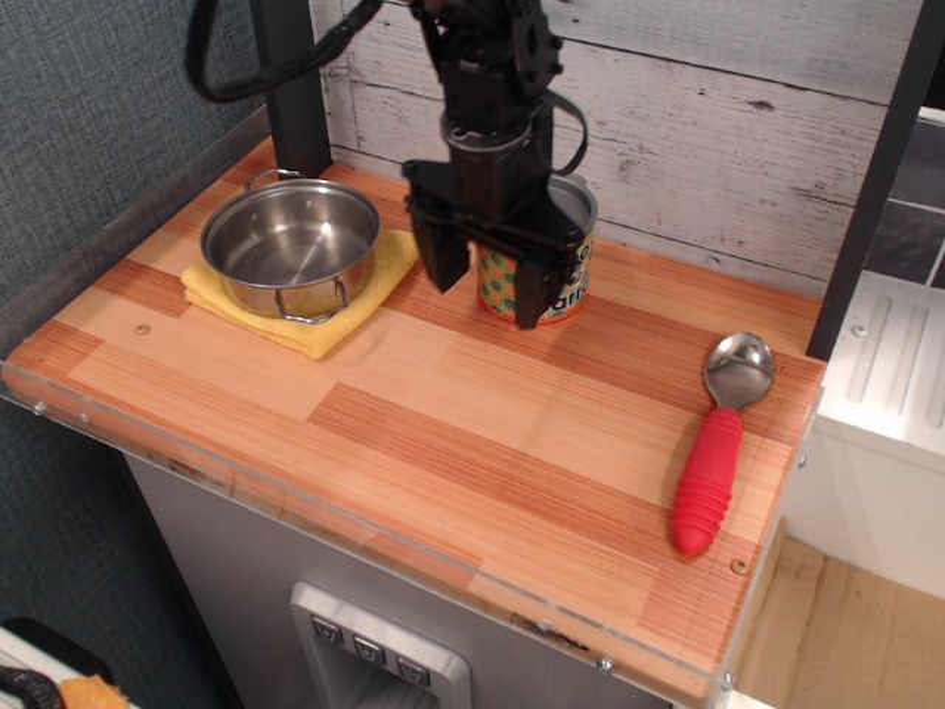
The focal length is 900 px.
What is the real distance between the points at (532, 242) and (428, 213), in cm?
5.4
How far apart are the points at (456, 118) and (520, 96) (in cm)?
2.9
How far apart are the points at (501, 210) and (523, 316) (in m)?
0.06
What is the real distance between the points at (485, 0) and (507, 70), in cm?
4.8
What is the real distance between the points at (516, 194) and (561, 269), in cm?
4.1
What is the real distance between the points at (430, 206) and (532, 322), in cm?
7.7
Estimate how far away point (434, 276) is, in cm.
47.3
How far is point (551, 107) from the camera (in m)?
0.40
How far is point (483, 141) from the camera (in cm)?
38.0
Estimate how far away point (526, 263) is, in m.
0.42
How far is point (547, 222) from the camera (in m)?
0.41
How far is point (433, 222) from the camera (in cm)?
44.3
